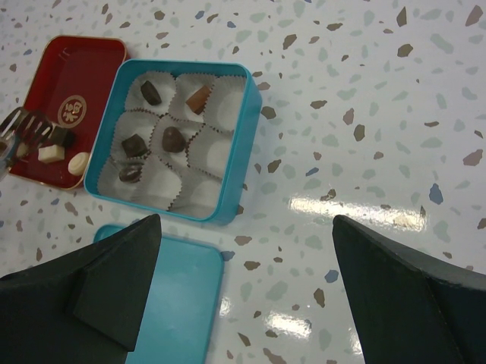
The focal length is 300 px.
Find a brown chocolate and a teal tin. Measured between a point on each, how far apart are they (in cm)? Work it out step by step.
Brown chocolate: pixel (196, 102), depth ≈ 38.8 cm
Teal tin: pixel (132, 68), depth ≈ 39.5 cm
Difference in the image plane ≈ 9.9 cm
Depth difference = 39.5 − 38.8 = 0.7 cm
Distance = √(difference in the image plane² + depth difference²) = √(9.9² + 0.7²) = 9.9 cm
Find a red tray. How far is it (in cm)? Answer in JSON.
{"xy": [78, 66], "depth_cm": 48.5}
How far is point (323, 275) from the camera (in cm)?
32.2
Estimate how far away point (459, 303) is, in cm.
6.0
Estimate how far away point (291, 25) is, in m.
0.39
